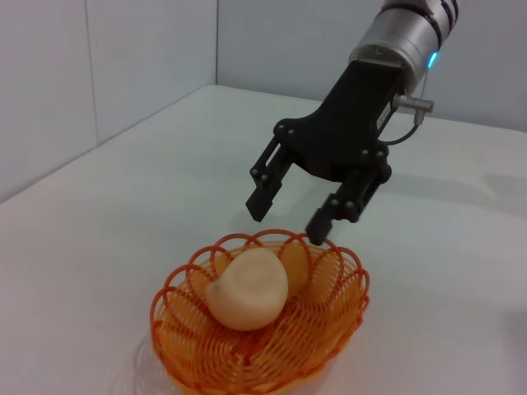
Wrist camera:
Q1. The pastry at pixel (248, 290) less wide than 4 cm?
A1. nope

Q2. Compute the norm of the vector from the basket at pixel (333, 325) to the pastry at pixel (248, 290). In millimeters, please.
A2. Roughly 70 mm.

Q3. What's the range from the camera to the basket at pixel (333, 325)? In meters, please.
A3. 0.373 m or so.

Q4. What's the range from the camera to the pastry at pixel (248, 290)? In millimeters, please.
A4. Around 364 mm.

